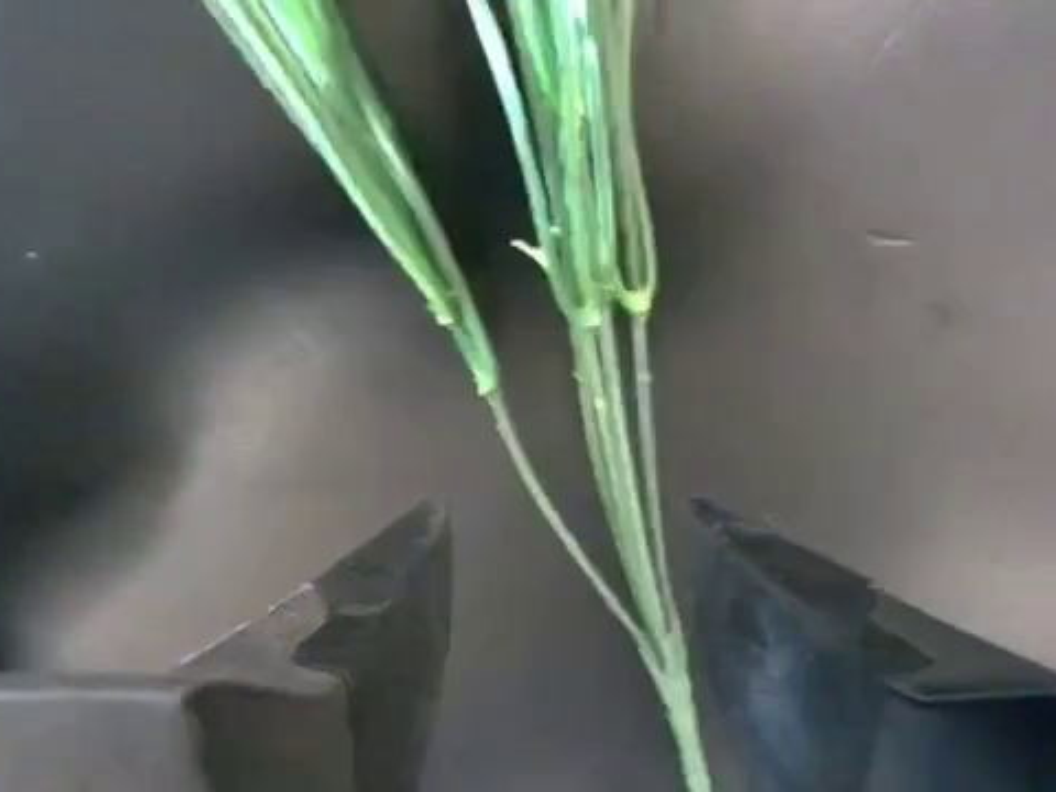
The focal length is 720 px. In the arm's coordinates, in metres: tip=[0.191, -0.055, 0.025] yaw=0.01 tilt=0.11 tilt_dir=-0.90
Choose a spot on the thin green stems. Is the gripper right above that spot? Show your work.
Thin green stems: pixel (590, 419)
Where the gripper would land: (544, 430)
Error right in the picture: about 0.008 m
Error up in the picture: about 0.005 m
Picture right, in the arm's axes = (cos(yaw), sin(yaw)) = (cos(0.01), sin(0.01)) = (1.000, 0.010)
Picture up, in the arm's axes = (-sin(yaw), cos(yaw)) = (-0.010, 1.000)
Move = error right * picture right + error up * picture up = 0.008 * (1.000, 0.010) + 0.005 * (-0.010, 1.000) = (0.008, 0.005) m
Target = tip + move = (0.191, -0.055) + (0.008, 0.005) = (0.199, -0.050) m
Length of the move = sqrt(0.008^2 + 0.005^2) = 0.009 m
Lined up (within 0.02 m)? 0.009 < 0.02, so yes
